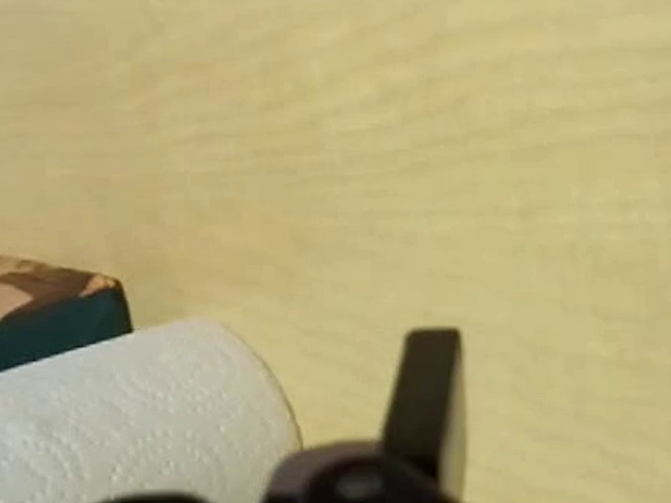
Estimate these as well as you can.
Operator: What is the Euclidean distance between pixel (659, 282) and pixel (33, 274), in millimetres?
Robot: 386 millimetres
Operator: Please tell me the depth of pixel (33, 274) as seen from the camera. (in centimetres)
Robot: 61.9 centimetres
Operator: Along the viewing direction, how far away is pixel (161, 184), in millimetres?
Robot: 523 millimetres
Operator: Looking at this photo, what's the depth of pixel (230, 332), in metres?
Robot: 0.510 metres
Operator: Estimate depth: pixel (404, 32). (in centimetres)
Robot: 37.3 centimetres
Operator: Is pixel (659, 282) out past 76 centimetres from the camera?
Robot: no
